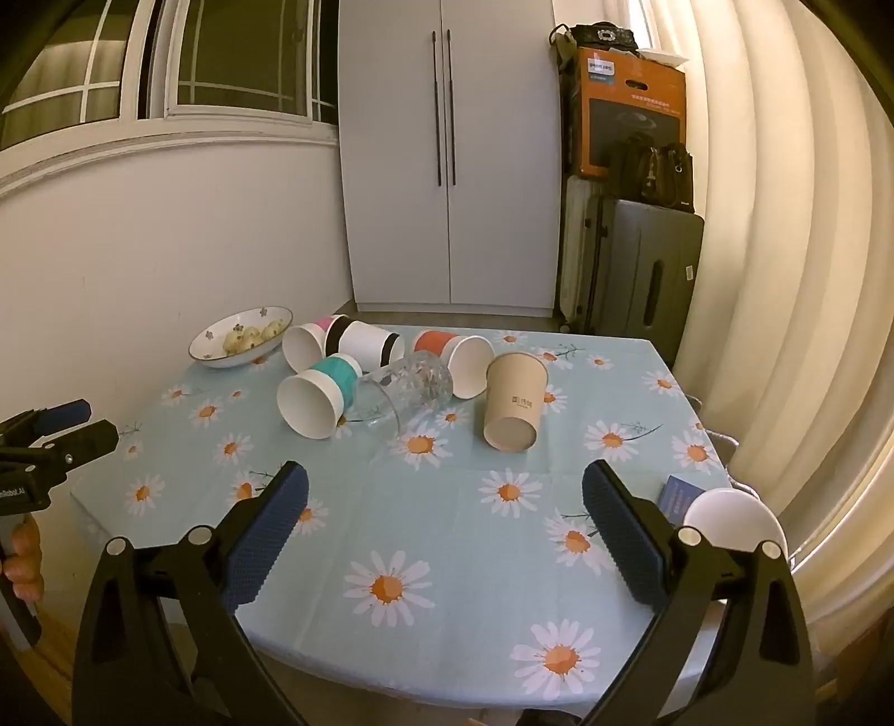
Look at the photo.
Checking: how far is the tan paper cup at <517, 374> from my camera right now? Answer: 33.7 centimeters
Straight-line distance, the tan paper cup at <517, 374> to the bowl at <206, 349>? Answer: 54.0 centimeters
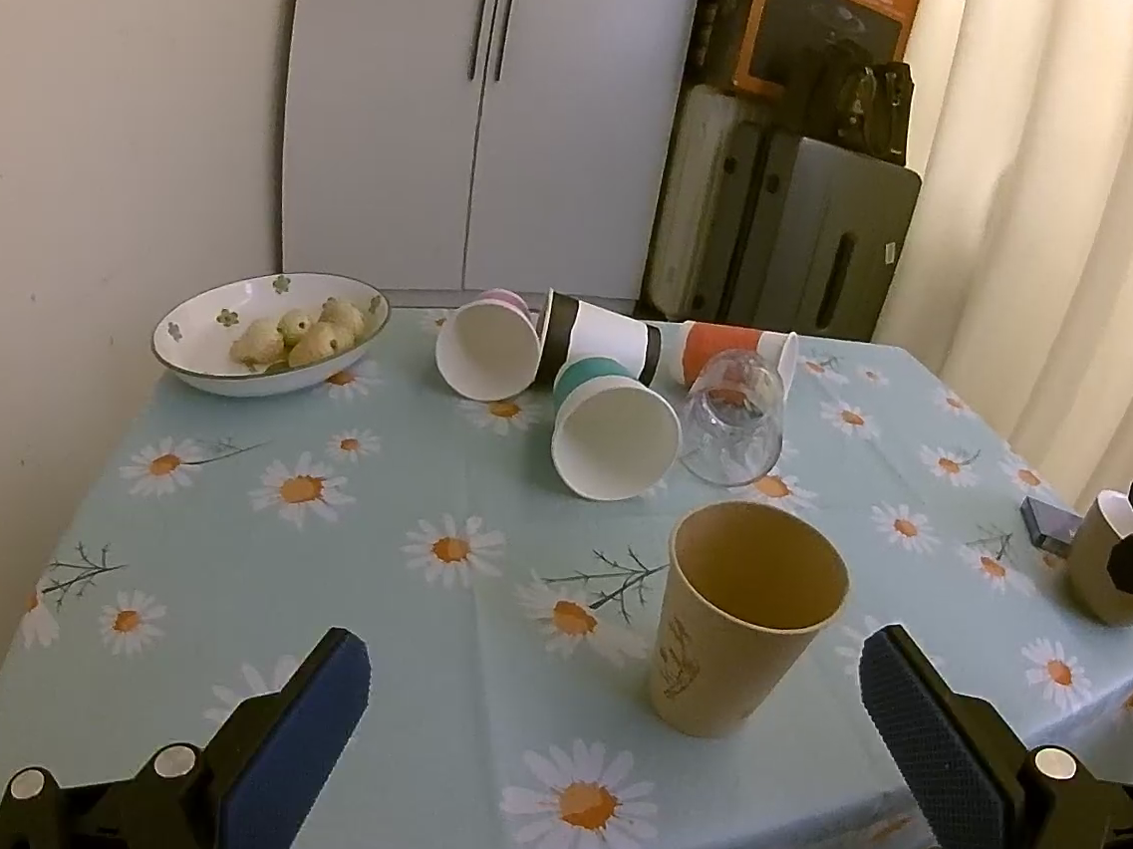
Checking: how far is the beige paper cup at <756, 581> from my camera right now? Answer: 25.6 centimeters
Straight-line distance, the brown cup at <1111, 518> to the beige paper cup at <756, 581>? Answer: 31.6 centimeters
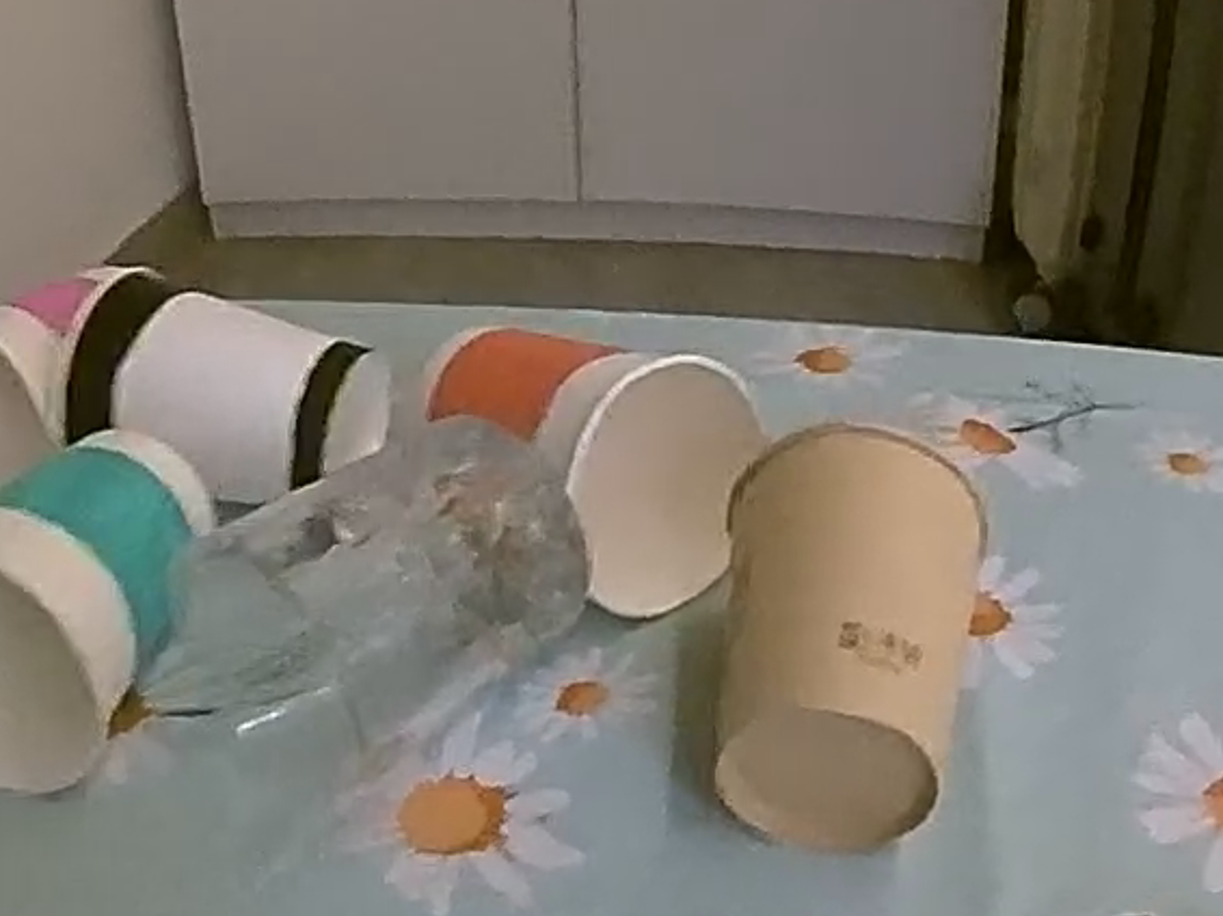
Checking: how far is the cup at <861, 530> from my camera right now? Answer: 30.4 centimeters
